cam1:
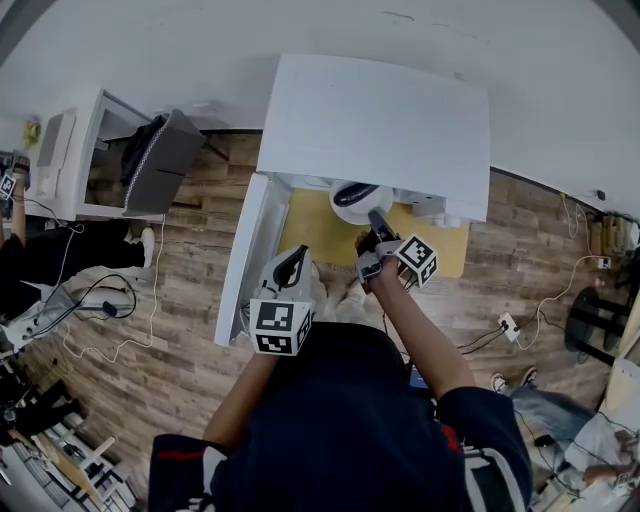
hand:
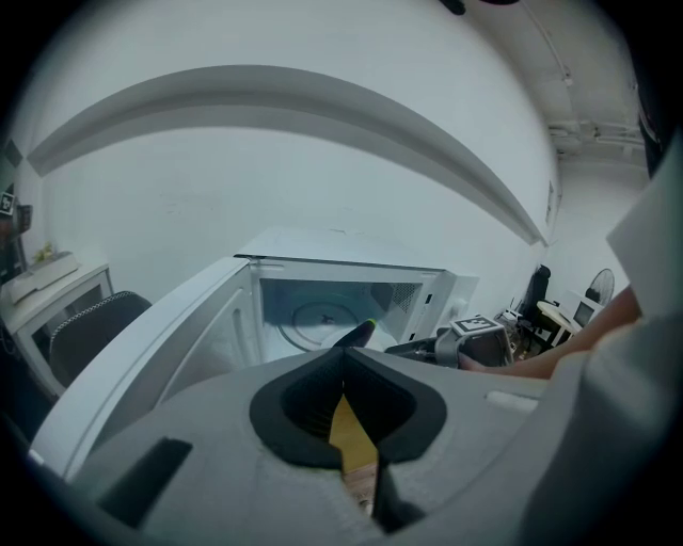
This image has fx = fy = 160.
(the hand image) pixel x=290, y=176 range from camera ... 52.2 cm
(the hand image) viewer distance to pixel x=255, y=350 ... 21.6 cm
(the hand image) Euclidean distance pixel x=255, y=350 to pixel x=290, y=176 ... 56.1 cm
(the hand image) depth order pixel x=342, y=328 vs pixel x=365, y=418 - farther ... Pixel x=342, y=328
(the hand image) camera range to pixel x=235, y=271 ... 14.1 cm
